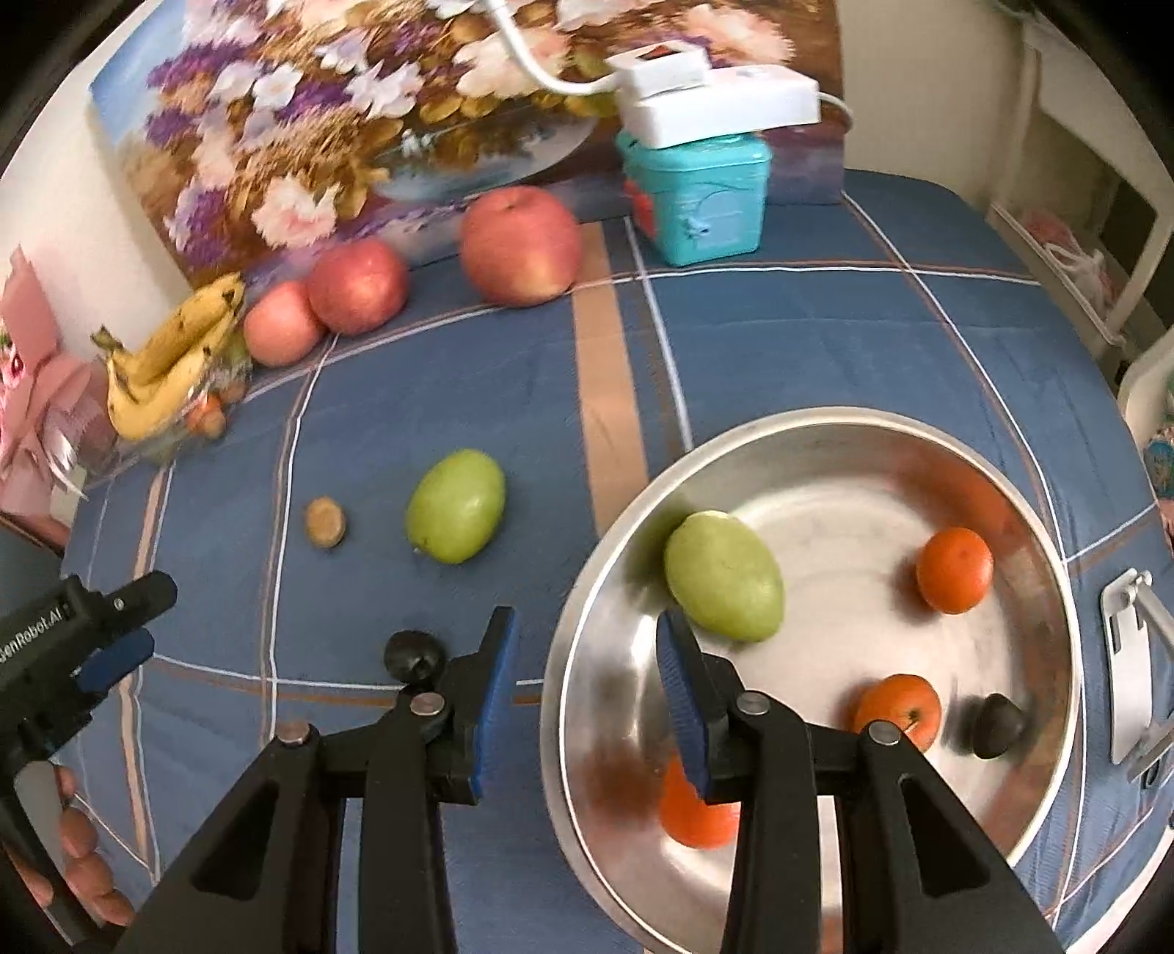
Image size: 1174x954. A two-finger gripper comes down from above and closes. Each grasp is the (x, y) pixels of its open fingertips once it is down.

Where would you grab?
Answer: [[314, 565], [352, 489]]

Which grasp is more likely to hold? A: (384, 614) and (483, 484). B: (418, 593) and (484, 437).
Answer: B

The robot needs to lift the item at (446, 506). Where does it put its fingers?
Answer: [[406, 572], [509, 445]]

